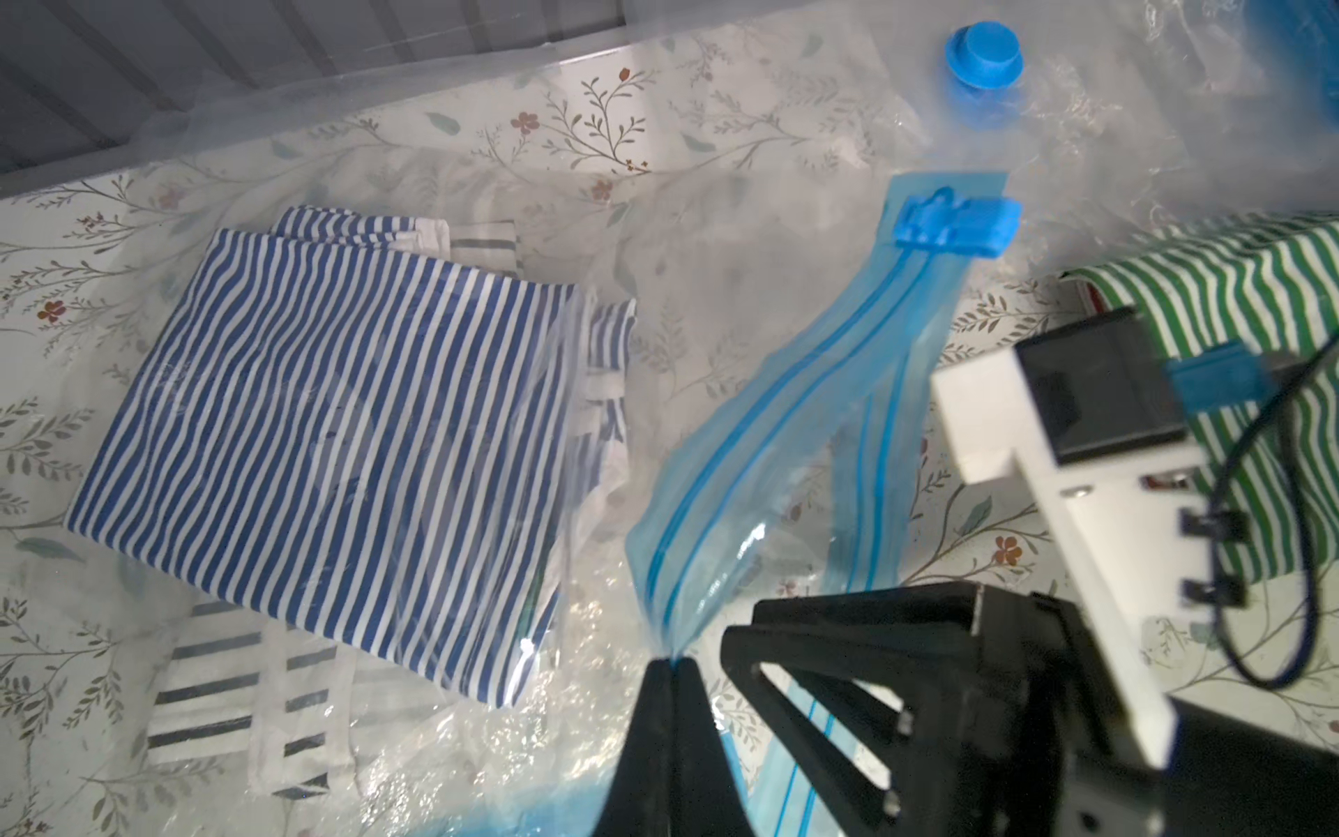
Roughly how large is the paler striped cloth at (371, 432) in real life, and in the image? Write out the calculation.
Actual size ≈ 26.7 cm
Edges: (154, 348), (561, 506)
Size in the image = √((561 - 154)² + (506 - 348)²) = 437 px
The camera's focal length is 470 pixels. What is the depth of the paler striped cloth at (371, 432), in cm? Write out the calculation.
Distance = focal length · actual size / size in the image = 470 · 26.7 / 437 = 28.7 cm
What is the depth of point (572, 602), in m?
0.251
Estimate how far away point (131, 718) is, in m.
0.236
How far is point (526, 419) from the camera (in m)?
0.274
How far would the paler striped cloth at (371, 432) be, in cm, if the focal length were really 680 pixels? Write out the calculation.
Distance = focal length · actual size / size in the image = 680 · 26.7 / 437 = 41.5 cm
